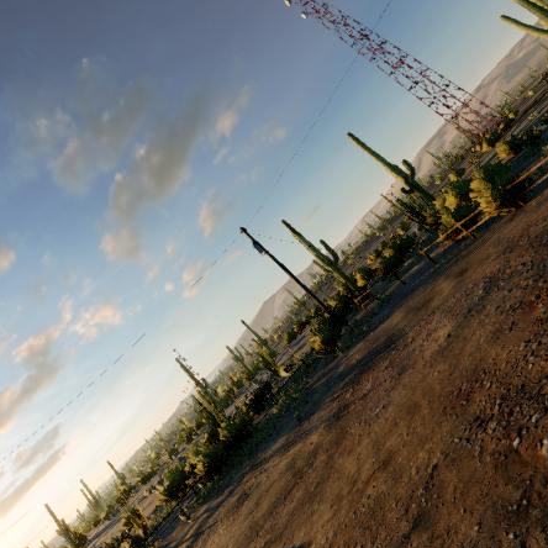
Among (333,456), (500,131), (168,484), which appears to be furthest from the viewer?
(500,131)

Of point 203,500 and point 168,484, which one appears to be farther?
point 168,484

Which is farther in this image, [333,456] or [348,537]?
[333,456]

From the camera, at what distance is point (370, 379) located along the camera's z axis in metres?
11.9

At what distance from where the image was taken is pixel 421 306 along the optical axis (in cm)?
1472

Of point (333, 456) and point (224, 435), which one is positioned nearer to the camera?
point (333, 456)

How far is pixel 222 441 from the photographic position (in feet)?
63.5

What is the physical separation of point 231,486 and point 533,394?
43.4 feet

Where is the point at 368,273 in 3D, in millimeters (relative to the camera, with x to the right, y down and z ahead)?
(8129, -229, 36002)

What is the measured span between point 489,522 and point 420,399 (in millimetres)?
3669

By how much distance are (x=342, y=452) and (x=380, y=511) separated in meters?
3.28

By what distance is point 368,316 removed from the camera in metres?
20.4

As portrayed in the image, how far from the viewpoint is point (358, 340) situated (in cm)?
1913

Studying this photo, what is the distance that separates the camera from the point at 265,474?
519 inches

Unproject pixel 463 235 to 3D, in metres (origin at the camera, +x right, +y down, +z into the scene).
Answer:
(8.31, -1.83, 18.43)

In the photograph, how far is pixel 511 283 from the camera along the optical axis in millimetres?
8953

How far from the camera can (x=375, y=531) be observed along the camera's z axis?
570 cm

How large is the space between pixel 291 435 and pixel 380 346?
4.37 meters

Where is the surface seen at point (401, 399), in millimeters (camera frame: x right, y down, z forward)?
(2549, 2503, 8673)

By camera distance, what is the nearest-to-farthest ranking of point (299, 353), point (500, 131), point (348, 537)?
1. point (348, 537)
2. point (299, 353)
3. point (500, 131)

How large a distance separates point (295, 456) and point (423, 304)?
22.4 ft

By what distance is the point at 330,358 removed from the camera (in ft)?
70.2

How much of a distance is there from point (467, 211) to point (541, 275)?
10758 mm
